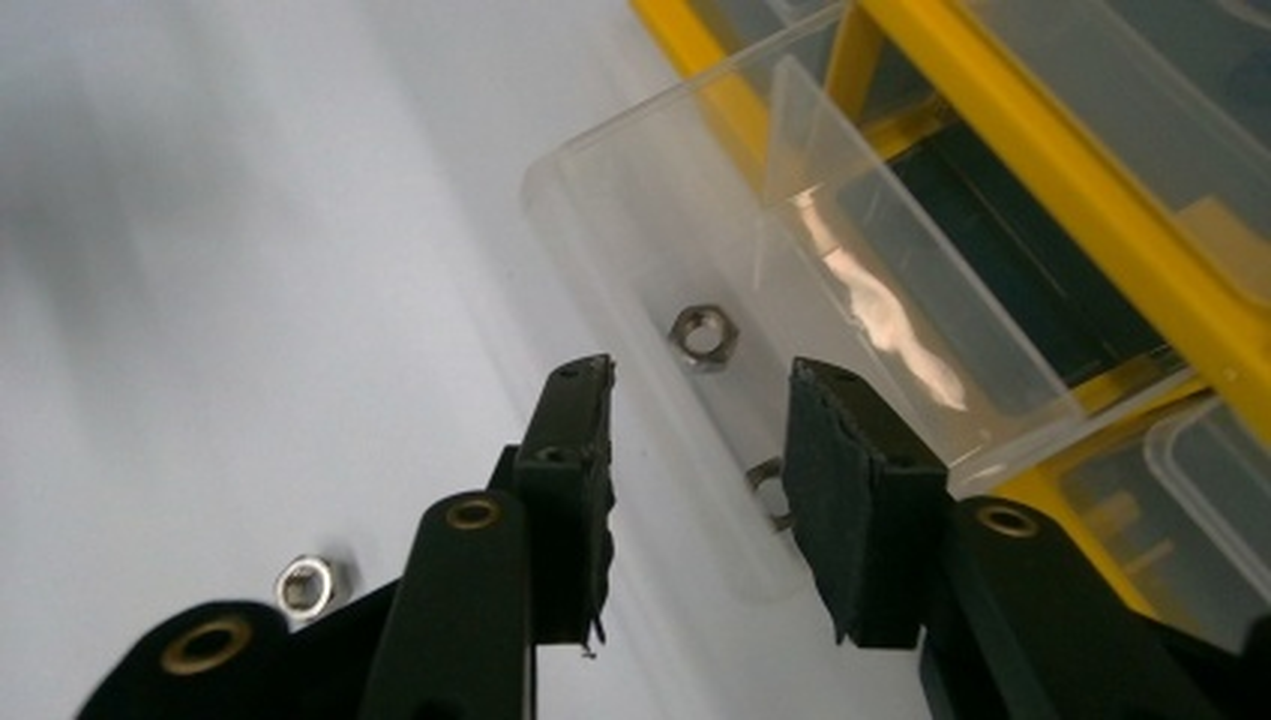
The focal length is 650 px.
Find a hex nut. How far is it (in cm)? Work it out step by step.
Location: (699, 319)
Edge pixels: (681, 314), (727, 360)
Size in pixels = sqrt((727 - 681)**2 + (360 - 314)**2) = 65 px
Actual size ~ 2.1 cm
Depth = focal length * actual size / size in pixels = 650 * 2.1 / 65 = 21.0 cm
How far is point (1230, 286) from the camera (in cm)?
12.0
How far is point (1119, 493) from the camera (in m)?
0.179
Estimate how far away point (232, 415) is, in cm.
26.3
